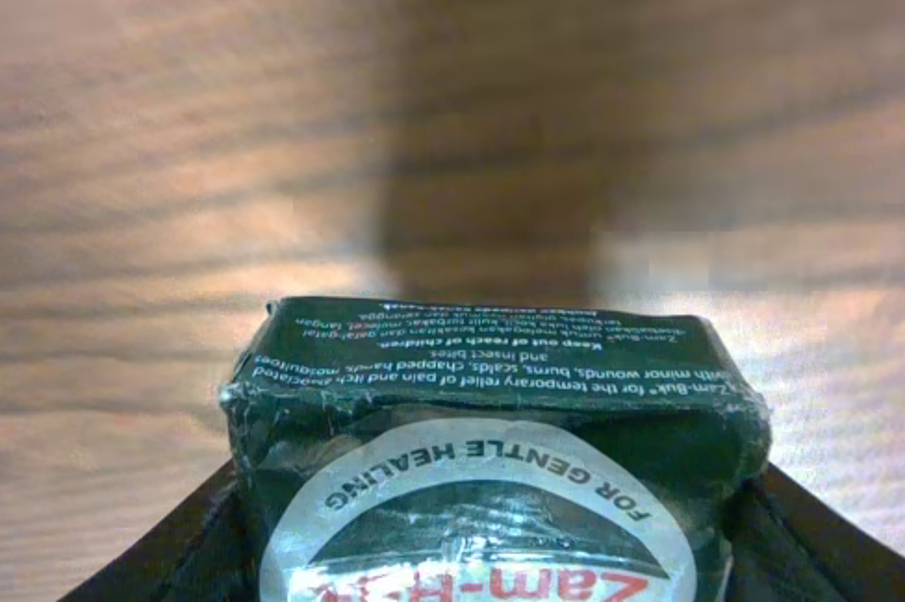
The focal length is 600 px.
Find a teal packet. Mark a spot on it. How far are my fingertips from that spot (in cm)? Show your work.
Where the fingertips would meet: pixel (464, 486), depth: about 9.5 cm
Teal packet: pixel (494, 452), depth: about 6.6 cm
Forward = object depth - fingertip depth = 6.6 - 9.5 = -2.9 cm
Right of the fingertips: about 0.3 cm
Down from the fingertips: about -1.4 cm
Straight-line distance = sqrt(forward^2 + right^2 + down^2) = sqrt((-2.9)^2 + 0.3^2 + (-1.4)^2) = 3.2 cm
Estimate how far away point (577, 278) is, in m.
0.140
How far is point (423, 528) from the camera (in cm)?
6.7
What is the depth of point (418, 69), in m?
0.135
